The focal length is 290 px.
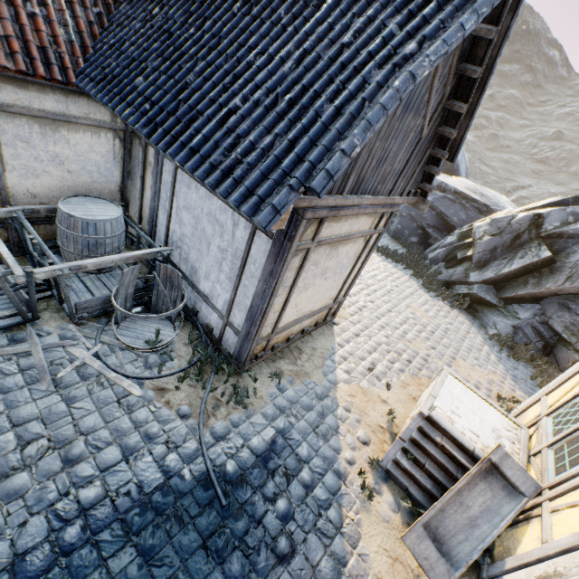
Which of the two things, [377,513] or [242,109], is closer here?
[242,109]

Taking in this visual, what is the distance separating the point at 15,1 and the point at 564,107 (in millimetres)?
93477

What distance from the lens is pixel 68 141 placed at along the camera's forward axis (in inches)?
187

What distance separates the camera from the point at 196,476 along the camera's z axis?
3.48m

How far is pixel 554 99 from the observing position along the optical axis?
65688 mm

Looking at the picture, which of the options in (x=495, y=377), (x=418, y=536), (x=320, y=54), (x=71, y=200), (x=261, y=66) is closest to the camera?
(x=320, y=54)

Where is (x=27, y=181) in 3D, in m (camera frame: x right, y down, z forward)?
(-4.24, -1.75, 4.69)

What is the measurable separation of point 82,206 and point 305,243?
4.04 meters

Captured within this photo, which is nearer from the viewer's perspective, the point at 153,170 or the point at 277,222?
the point at 277,222

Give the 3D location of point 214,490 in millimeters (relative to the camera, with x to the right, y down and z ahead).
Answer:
(-878, 2367, 3404)

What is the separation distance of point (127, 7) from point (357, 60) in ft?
14.9

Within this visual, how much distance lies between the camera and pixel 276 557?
10.3 feet

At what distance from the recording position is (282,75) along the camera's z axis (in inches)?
121

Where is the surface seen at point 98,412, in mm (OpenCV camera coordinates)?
(-2418, 1560, 3658)

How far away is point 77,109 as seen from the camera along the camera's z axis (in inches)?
181

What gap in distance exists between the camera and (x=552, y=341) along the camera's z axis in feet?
29.7

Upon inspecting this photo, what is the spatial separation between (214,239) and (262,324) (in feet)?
5.01

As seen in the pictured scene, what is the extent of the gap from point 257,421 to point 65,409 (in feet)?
8.02

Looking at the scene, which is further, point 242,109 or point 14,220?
point 14,220

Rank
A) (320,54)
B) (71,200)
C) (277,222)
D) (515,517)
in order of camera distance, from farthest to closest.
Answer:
(71,200), (515,517), (320,54), (277,222)

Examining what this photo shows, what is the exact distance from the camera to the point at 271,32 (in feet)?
11.3

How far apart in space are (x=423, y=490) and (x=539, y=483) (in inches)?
57.9

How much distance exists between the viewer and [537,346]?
9.10m
